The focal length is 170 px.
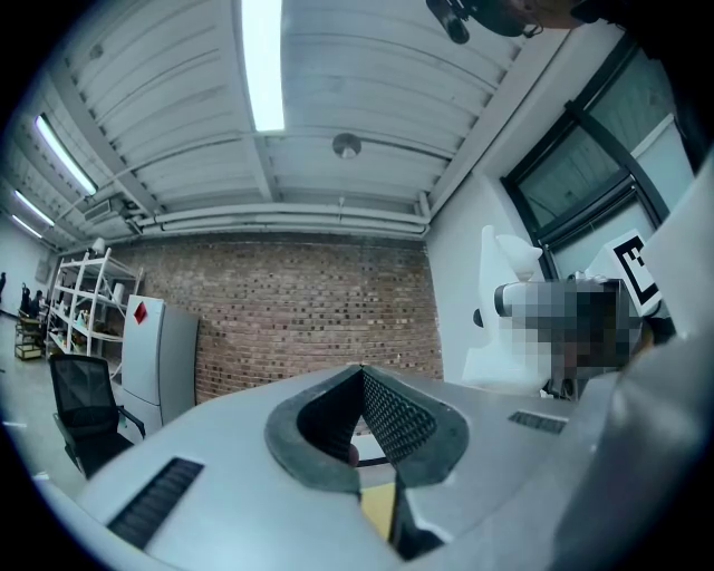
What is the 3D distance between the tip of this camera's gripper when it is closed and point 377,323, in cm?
156.4

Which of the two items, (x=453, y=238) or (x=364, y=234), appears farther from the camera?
(x=364, y=234)

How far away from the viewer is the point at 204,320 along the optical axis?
1326 mm

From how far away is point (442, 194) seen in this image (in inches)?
57.06

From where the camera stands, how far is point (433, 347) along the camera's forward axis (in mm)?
1632

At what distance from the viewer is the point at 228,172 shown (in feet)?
4.060

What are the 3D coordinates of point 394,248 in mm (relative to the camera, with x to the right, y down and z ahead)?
(445, -426, 1933)

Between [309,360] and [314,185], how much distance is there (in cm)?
172.3

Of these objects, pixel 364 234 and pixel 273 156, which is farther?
pixel 364 234

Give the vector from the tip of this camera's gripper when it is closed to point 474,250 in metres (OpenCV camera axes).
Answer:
(0.988, -0.339, 1.126)

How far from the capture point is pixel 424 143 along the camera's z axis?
111.7cm

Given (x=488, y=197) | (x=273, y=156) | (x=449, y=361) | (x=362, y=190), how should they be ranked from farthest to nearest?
(x=362, y=190)
(x=449, y=361)
(x=273, y=156)
(x=488, y=197)

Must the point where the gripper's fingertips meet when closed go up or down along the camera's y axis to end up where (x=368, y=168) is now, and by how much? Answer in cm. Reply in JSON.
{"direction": "up", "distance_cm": 114.3}

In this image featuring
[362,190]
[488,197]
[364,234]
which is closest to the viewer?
[488,197]

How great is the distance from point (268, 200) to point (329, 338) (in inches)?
58.63

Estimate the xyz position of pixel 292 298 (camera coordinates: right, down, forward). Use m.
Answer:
(-0.618, 0.138, 1.565)

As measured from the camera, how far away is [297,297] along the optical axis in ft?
5.165

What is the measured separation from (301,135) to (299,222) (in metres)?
0.785

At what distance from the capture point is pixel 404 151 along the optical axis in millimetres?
1211

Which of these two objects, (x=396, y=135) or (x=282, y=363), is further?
(x=282, y=363)

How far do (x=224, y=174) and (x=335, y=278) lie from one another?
1.592m

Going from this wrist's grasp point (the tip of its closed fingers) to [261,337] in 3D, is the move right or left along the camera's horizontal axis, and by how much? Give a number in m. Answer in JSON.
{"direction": "left", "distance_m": 0.890}

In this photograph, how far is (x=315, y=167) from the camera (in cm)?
136.7

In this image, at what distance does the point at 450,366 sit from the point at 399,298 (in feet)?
2.886

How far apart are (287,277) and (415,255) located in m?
1.473

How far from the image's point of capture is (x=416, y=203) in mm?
1786

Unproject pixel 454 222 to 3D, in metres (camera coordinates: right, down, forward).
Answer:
(0.969, -0.611, 1.472)
